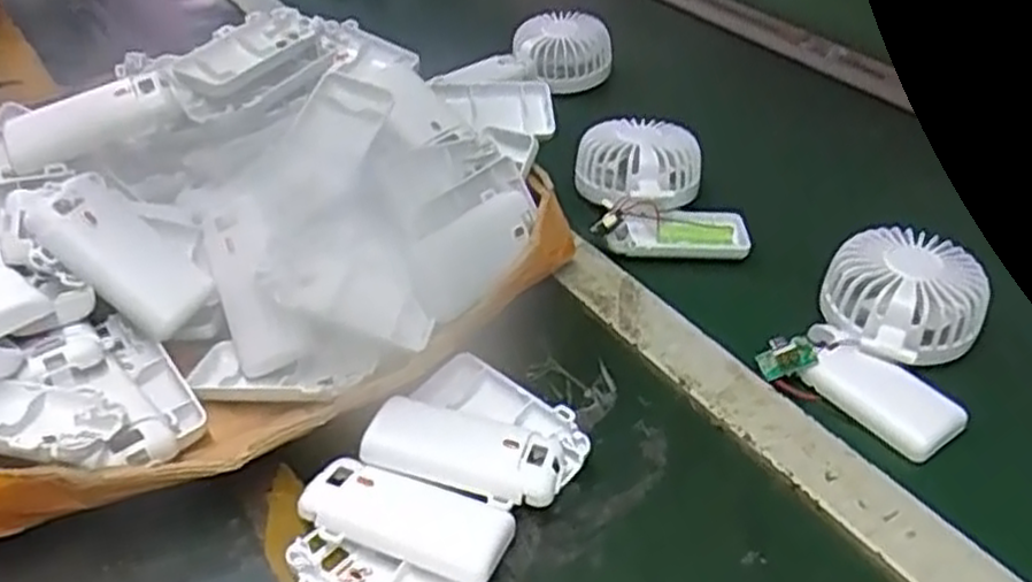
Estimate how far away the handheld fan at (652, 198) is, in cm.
60.0
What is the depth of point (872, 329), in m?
0.460
